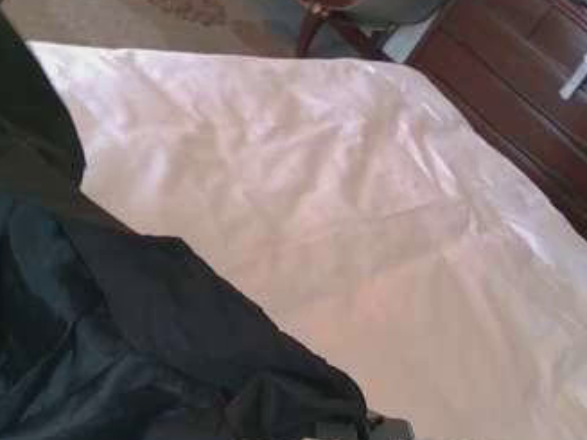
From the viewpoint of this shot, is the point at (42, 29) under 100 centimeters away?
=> no
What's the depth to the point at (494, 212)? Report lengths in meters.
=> 1.386 meters
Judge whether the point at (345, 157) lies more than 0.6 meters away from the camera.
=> yes
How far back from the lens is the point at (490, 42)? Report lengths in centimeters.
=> 308.3 centimeters
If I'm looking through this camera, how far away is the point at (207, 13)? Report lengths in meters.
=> 3.170 meters
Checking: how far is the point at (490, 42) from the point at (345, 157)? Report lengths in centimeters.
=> 216.1 centimeters
